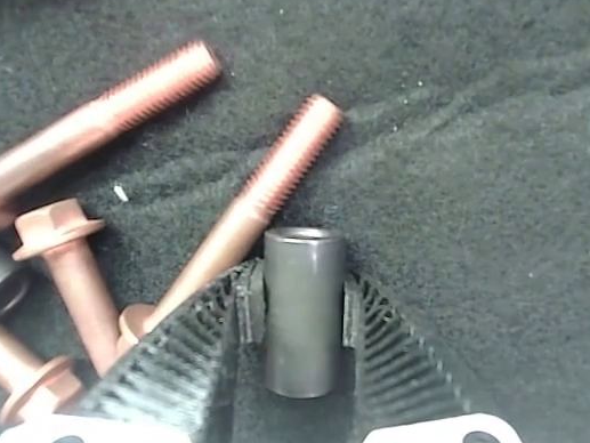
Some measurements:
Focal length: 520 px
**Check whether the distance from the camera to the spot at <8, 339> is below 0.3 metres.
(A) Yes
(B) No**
A

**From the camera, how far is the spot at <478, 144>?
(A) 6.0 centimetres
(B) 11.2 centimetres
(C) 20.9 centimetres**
B

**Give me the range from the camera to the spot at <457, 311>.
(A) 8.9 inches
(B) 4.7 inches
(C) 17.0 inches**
B

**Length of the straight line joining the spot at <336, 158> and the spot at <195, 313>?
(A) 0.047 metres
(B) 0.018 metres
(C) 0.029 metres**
A

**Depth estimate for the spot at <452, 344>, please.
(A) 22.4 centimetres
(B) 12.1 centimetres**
B

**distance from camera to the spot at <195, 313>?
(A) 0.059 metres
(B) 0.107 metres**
B

